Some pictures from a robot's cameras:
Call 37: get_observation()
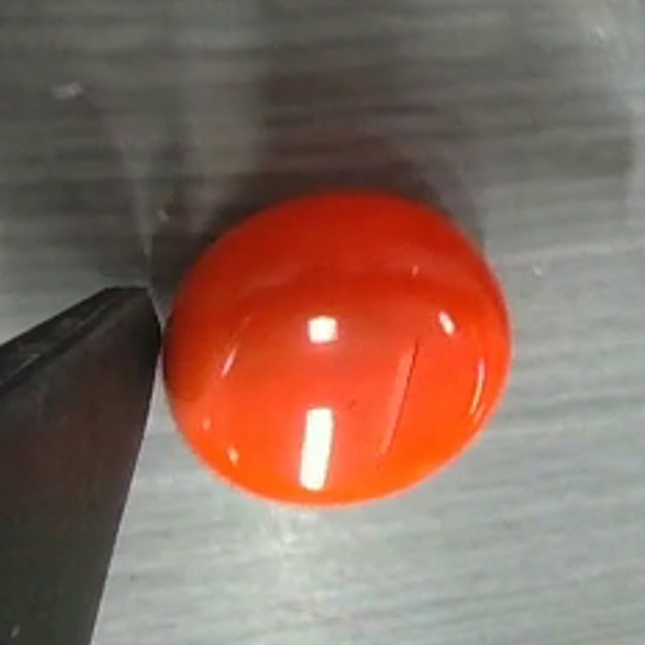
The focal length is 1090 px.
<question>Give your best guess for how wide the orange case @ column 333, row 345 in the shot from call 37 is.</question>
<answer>4.6 cm</answer>
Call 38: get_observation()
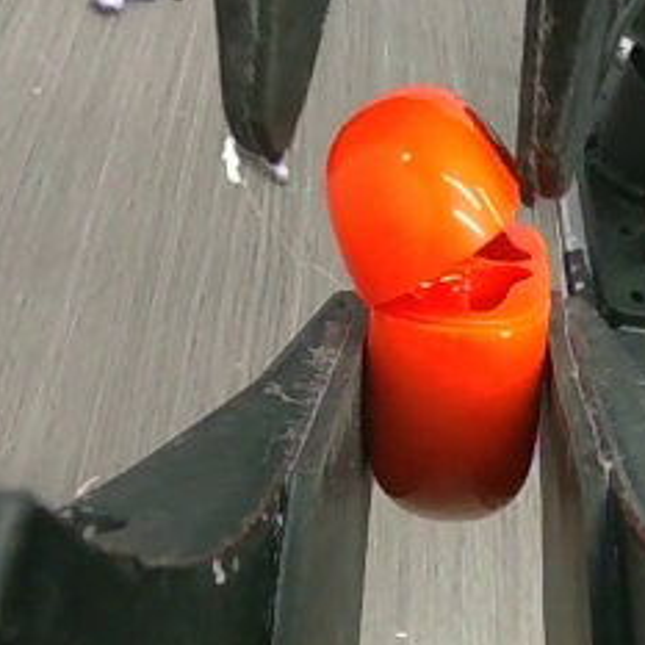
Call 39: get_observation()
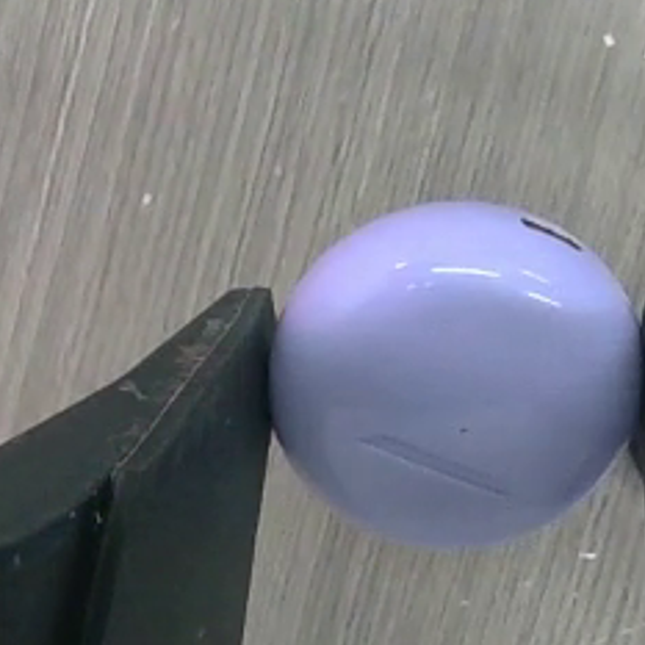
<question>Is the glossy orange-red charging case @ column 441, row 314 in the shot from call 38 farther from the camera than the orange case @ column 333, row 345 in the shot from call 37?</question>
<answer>No</answer>
